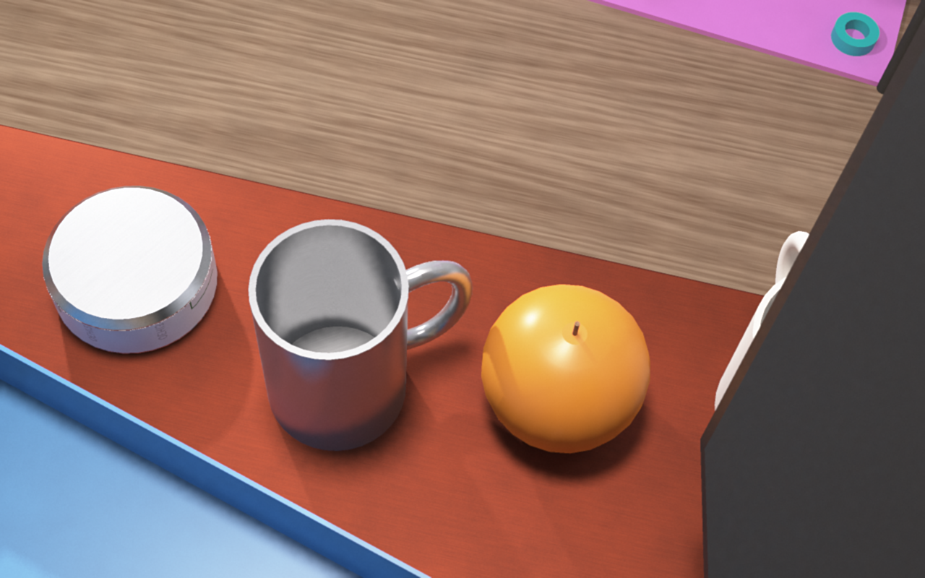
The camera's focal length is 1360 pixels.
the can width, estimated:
0.083 meters
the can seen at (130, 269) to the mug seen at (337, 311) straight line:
0.106 meters
